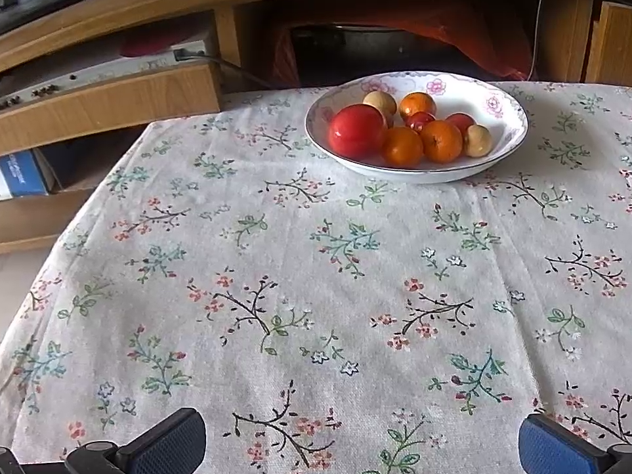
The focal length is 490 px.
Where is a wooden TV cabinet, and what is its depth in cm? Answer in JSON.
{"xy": [104, 25], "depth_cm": 39.0}
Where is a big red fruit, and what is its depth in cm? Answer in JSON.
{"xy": [358, 130], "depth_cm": 33.5}
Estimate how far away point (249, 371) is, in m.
0.27
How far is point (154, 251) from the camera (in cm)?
33.1
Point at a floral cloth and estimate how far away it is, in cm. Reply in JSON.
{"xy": [367, 289], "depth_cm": 30.4}
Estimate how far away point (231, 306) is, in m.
0.30
